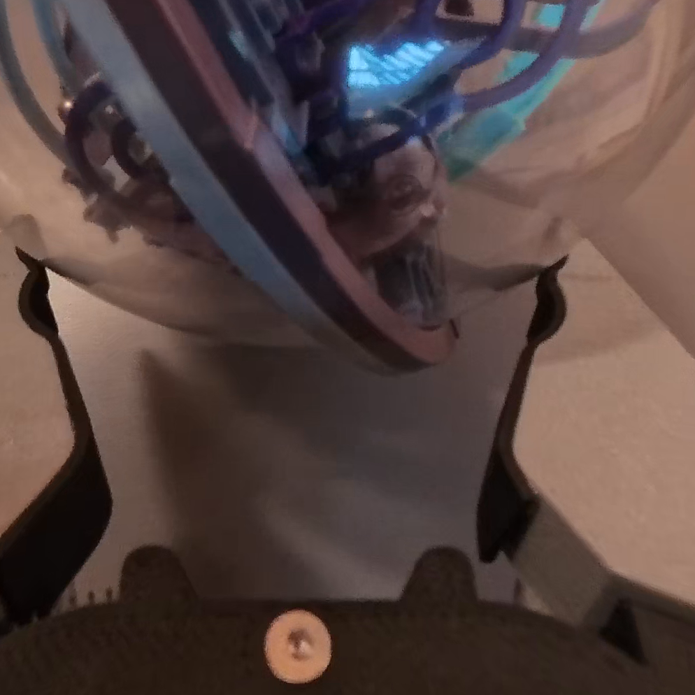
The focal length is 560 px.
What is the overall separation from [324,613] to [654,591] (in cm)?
3.5

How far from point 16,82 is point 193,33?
0.035 m

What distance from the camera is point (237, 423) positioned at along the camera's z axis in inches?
6.92

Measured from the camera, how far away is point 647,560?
2.69 inches

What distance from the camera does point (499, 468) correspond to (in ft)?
0.255

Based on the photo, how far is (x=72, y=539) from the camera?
71mm

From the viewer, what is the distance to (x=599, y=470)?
0.251 ft

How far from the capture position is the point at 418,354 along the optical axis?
0.090 m

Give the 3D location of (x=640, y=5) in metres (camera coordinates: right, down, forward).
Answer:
(0.038, -0.045, 0.072)

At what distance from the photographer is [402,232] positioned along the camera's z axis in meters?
0.078

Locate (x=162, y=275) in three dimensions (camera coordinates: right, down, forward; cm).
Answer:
(-3.0, -1.2, 8.6)

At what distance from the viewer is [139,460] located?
17.0 centimetres

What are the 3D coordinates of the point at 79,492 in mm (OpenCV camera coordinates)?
(-33, 17, 70)

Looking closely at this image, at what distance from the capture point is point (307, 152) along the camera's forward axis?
6.6cm
